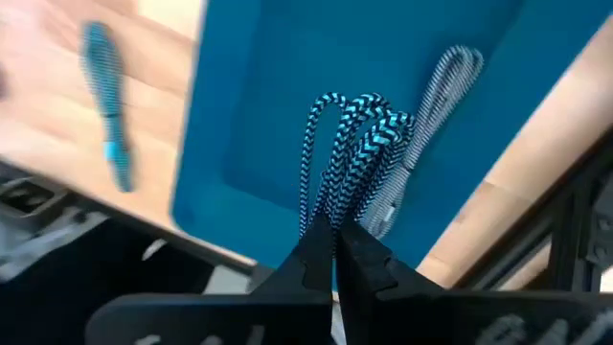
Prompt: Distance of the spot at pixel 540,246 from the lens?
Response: 0.26 m

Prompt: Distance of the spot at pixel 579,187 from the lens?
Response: 0.23 m

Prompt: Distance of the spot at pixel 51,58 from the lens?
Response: 0.26 m

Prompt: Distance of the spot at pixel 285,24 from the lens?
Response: 0.22 m

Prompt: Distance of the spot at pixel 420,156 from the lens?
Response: 0.25 m

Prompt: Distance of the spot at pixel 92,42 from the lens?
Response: 0.25 m

